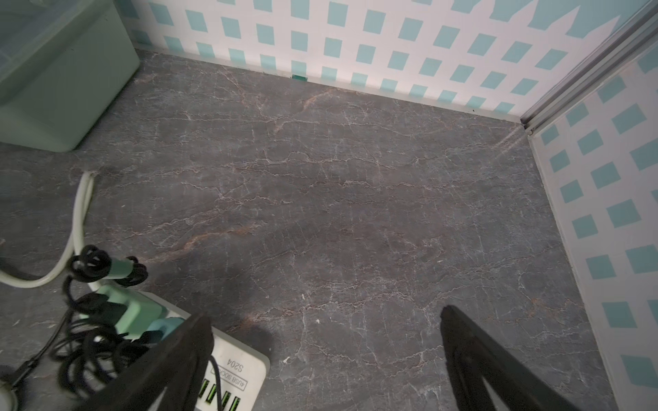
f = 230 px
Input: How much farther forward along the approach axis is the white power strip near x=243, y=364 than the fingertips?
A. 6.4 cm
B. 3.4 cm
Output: A
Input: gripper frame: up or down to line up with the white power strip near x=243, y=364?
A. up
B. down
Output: B
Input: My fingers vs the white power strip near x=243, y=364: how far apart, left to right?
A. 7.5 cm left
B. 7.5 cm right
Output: A
